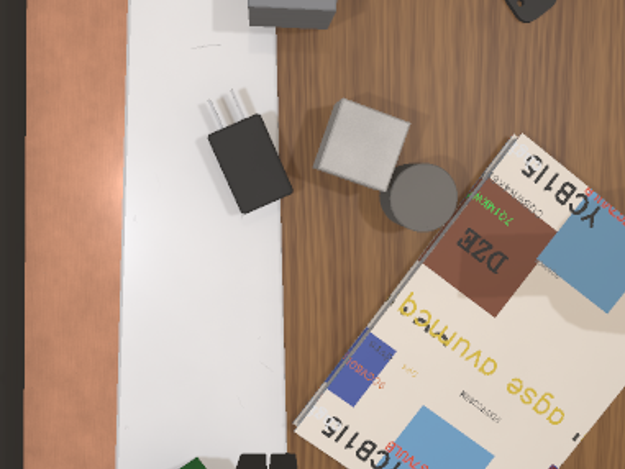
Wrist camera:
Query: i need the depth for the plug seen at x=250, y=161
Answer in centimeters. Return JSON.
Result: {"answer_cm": 31.9}
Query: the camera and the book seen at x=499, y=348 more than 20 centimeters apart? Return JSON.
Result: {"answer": true}
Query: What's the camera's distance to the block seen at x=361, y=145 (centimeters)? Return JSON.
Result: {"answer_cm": 30.4}
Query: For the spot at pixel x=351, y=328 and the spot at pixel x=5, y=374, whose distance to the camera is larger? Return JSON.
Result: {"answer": "spot at pixel x=5, y=374"}
